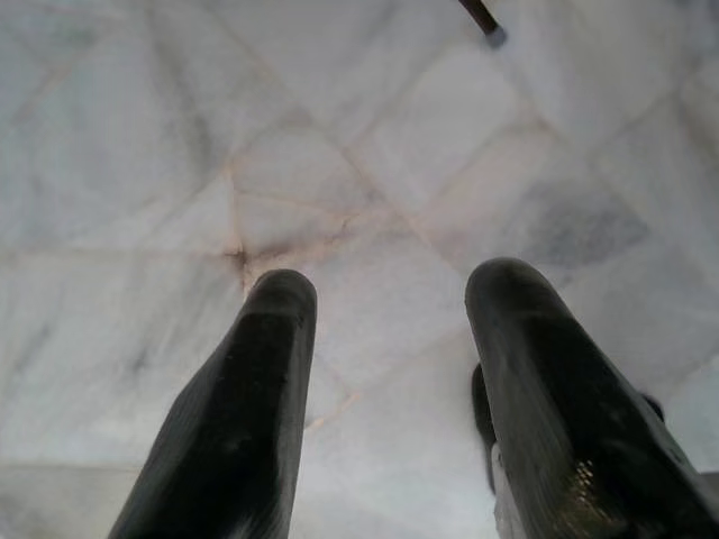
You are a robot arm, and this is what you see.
Which one is deeper in the image, the surface at [489, 43] or the surface at [20, 102]? Answer in a sentence.

Of the pair the surface at [20, 102] and the surface at [489, 43], the one farther out is the surface at [20, 102].

The surface at [192, 345] further away than the surface at [73, 78]?

No

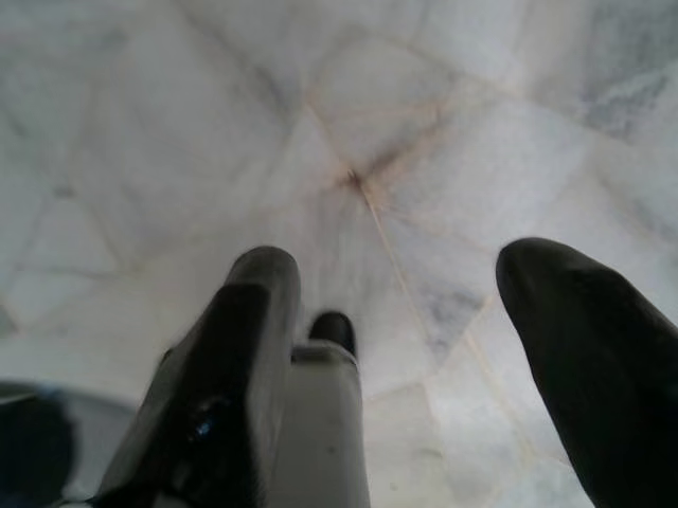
Which one is deeper in the image, the surface at [455, 311] or the surface at [616, 301]? Answer in a sentence.

Of the pair the surface at [616, 301] and the surface at [455, 311], the one farther out is the surface at [455, 311].

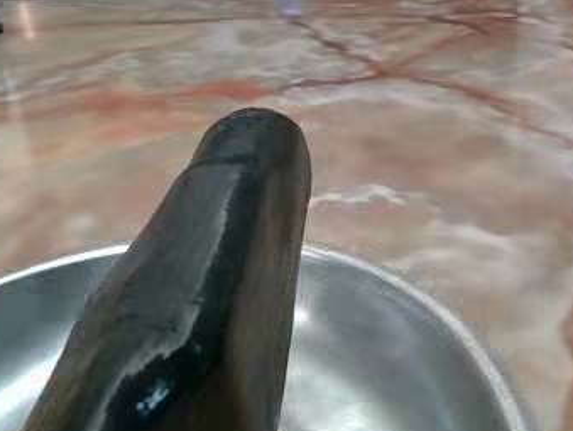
Which one is deeper in the image, the surface at [51, 87] or the surface at [507, 117]? Answer in a sentence.

Of the pair the surface at [507, 117] and the surface at [51, 87], the one farther out is the surface at [51, 87].

